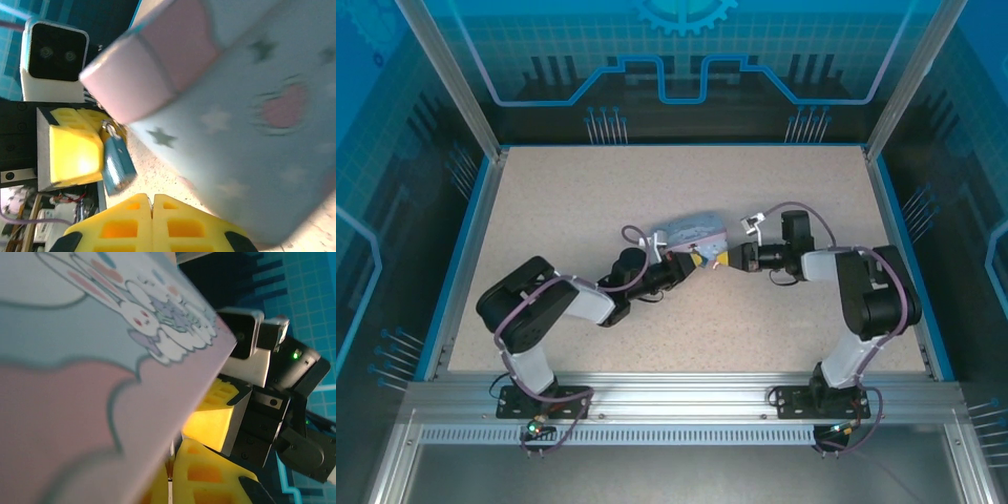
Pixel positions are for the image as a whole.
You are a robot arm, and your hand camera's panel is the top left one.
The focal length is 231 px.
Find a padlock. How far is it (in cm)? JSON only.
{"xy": [118, 162], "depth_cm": 11.7}
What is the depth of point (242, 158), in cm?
6.5
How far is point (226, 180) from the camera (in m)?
0.068
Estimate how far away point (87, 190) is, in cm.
52.0
